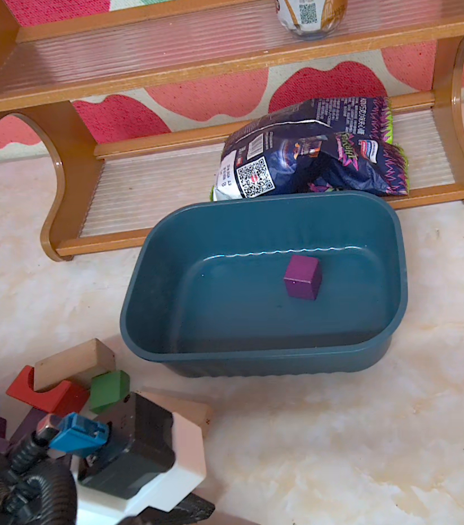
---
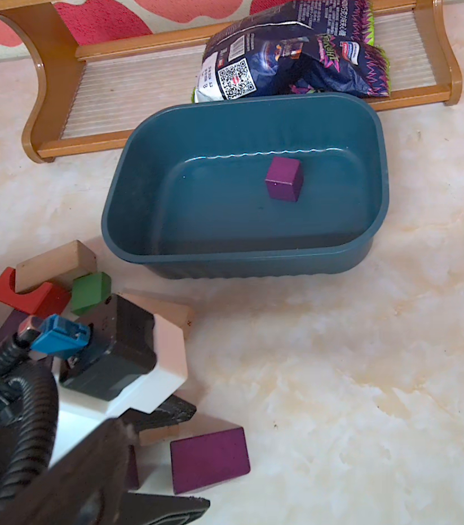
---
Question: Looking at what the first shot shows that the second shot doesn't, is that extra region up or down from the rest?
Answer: up

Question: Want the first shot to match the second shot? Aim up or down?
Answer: down

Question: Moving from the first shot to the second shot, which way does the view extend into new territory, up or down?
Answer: down

